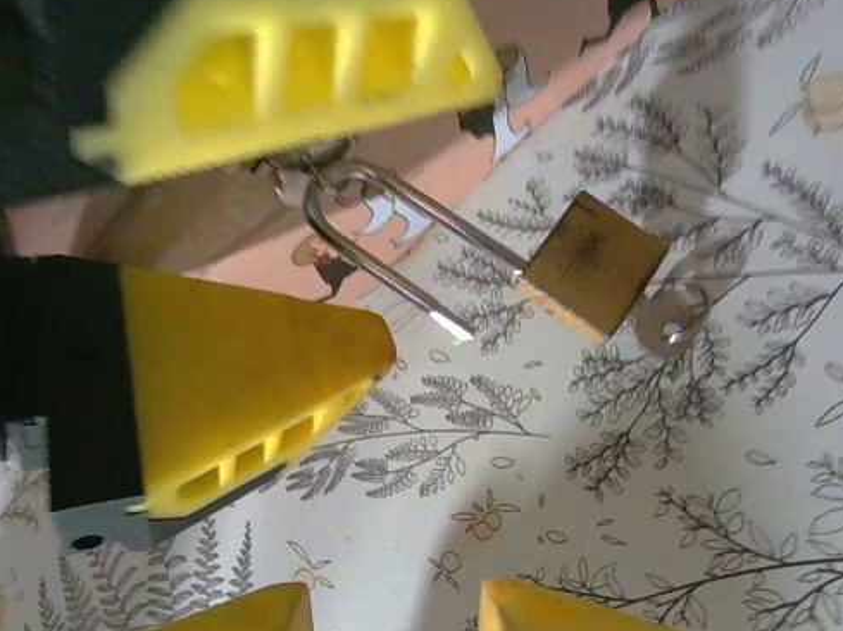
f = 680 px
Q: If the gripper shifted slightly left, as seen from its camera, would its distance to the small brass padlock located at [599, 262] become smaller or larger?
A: larger
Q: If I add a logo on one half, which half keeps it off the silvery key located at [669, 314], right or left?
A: left
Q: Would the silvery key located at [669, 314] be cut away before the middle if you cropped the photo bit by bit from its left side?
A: no
